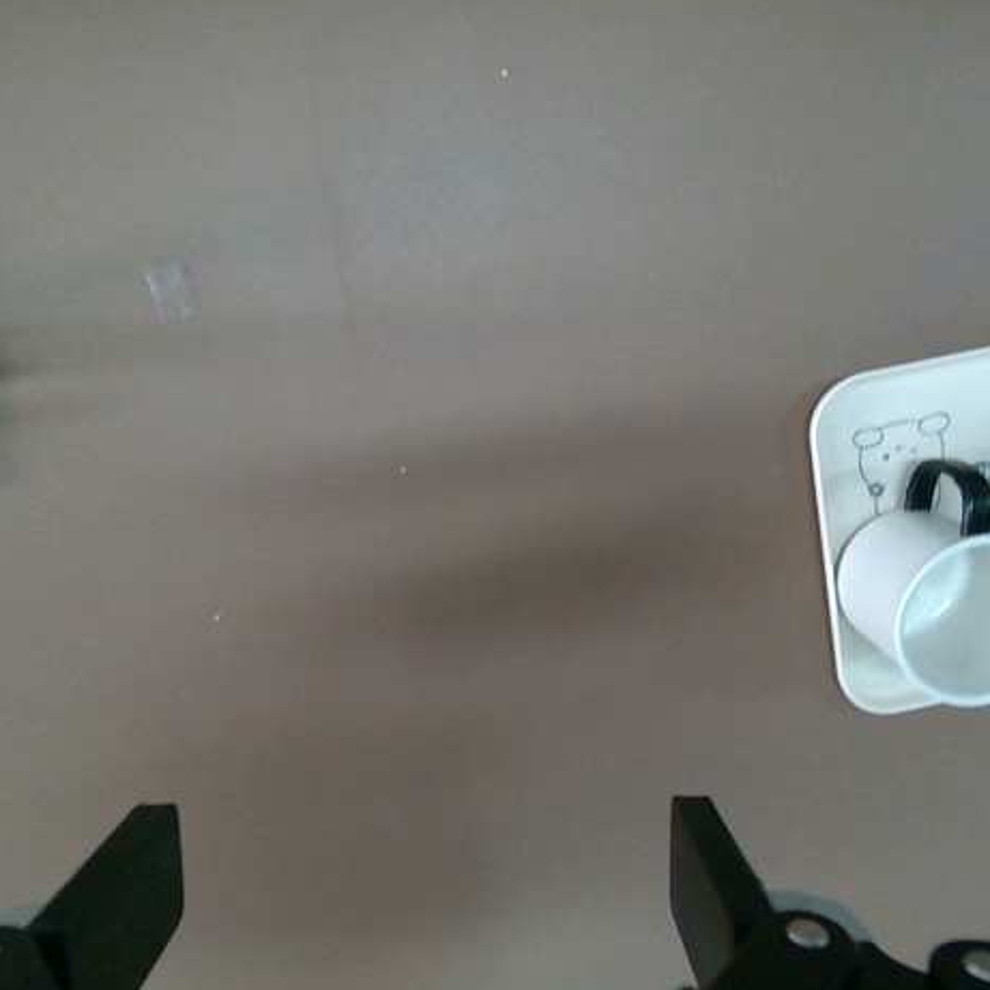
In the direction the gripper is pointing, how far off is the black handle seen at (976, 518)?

Around 10.9 inches forward.

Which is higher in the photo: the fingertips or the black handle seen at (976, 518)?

The black handle seen at (976, 518) is higher in the photo.

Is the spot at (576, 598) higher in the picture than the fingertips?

Yes.

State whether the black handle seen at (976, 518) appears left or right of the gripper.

The black handle seen at (976, 518)? right.

